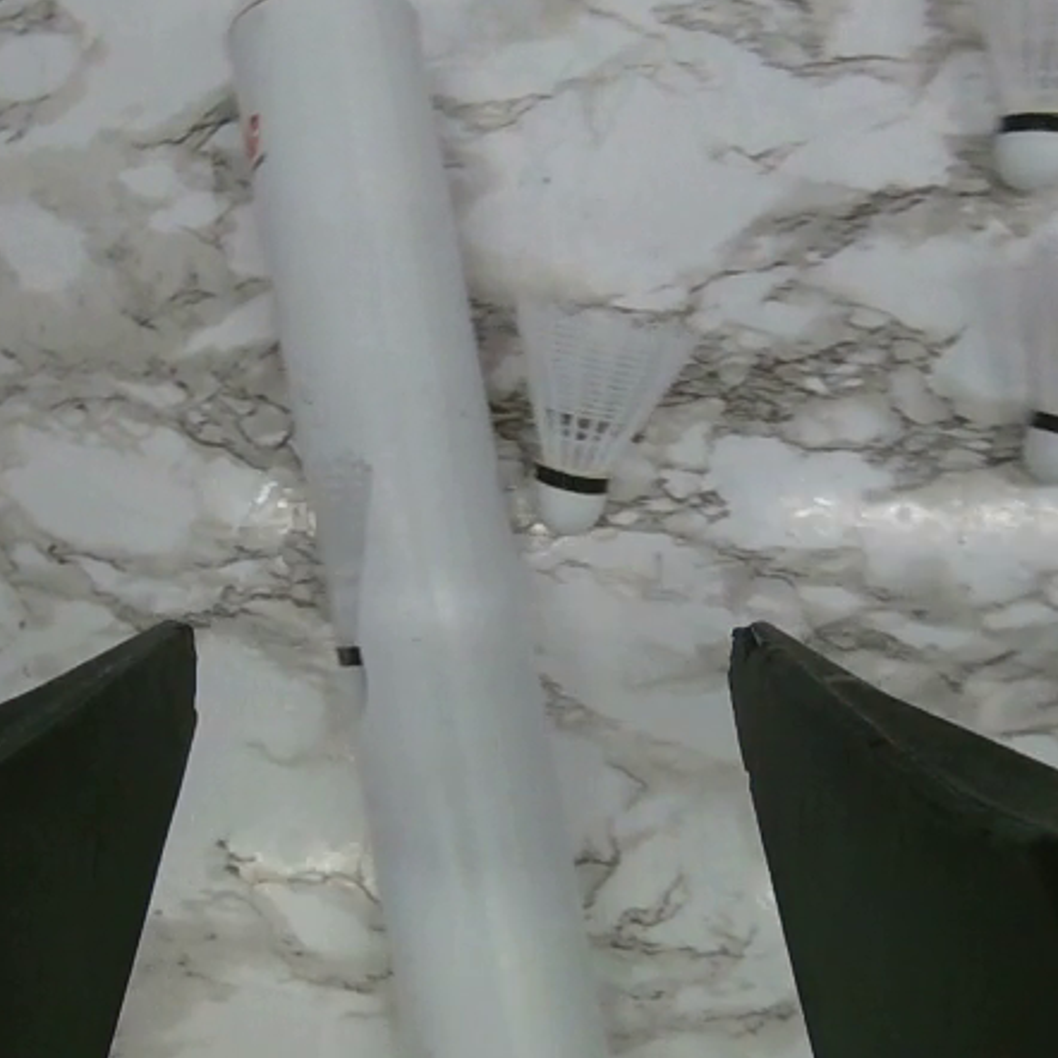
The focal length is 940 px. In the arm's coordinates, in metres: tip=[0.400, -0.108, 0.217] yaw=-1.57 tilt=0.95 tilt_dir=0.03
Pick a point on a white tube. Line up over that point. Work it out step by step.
White tube: at (494, 987)
Going straight down, the gripper lands at: (502, 613)
Error right in the image: about -0.003 m
Error up in the image: about -0.114 m
Image right, in the arm's axes = (cos(yaw), sin(yaw)) = (cos(-1.57), sin(-1.57)) = (0.001, -1.000)
Image up, in the arm's axes = (-sin(yaw), cos(yaw)) = (1.000, 0.001)
Move = error right * image right + error up * image up = -0.003 * (0.001, -1.000) + (-0.114) * (1.000, 0.001) = (-0.114, 0.003) m
Goal = tip + move = (0.400, -0.108) + (-0.114, 0.003) = (0.286, -0.105) m
Length of the move = sqrt((-0.114)^2 + 0.003^2) = 0.114 m
Lined up before moving (within 0.02 m)? 0.114 >= 0.02, so no
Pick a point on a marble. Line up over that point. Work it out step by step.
Marble: at (10, 417)
Going straight down, the gripper lands at: (502, 613)
Error right in the image: about -0.192 m
Error up in the image: about 0.074 m
Image right, in the arm's axes = (cos(yaw), sin(yaw)) = (cos(-1.57), sin(-1.57)) = (0.001, -1.000)
Image up, in the arm's axes = (-sin(yaw), cos(yaw)) = (1.000, 0.001)
Move = error right * image right + error up * image up = -0.192 * (0.001, -1.000) + 0.074 * (1.000, 0.001) = (0.074, 0.192) m
Goal = tip + move = (0.400, -0.108) + (0.074, 0.192) = (0.474, 0.084) m
Length of the move = sqrt(0.074^2 + 0.192^2) = 0.206 m
Lined up before moving (within 0.02 m)? 0.206 >= 0.02, so no
